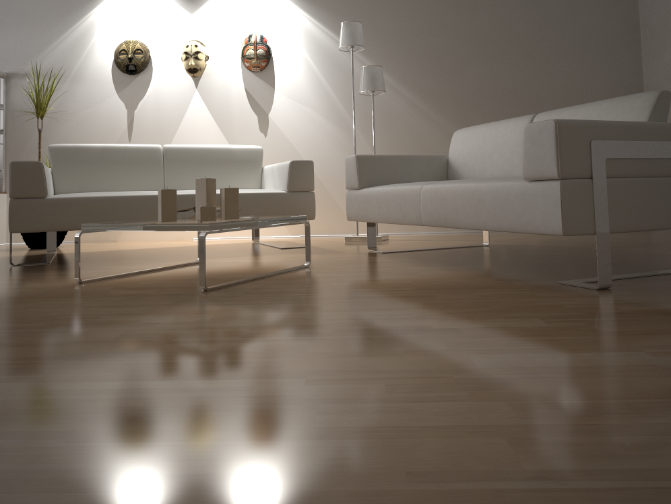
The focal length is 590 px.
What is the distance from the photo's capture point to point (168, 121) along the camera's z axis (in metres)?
5.00

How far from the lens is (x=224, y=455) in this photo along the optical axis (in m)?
0.84

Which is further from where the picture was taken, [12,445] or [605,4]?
[605,4]

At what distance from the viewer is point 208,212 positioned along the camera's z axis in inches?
95.9

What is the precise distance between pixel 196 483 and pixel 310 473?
0.45ft

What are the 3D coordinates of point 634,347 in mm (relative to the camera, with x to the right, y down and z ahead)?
(638, 200, 1305)

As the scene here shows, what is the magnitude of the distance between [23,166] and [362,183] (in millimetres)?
1865

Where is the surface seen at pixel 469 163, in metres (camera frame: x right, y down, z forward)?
(0.78, -0.51, 3.39)

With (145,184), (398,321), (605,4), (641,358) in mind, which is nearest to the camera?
(641,358)

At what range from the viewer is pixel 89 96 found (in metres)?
5.01

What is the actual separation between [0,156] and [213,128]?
187 cm

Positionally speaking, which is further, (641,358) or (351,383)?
(641,358)

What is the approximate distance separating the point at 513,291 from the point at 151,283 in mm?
1439

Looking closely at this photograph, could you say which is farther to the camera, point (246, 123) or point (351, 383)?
point (246, 123)

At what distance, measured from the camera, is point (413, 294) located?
2044mm

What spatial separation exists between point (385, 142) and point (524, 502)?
14.5 ft

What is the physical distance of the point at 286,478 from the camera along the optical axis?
770mm

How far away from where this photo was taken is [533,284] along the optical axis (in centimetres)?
219

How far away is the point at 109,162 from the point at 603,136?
3134 millimetres

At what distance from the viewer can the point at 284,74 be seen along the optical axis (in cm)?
492

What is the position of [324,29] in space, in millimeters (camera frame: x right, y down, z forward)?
(-97, -1907, 4869)

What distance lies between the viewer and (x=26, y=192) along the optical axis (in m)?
3.21

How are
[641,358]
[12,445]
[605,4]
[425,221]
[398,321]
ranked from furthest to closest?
[605,4] → [425,221] → [398,321] → [641,358] → [12,445]
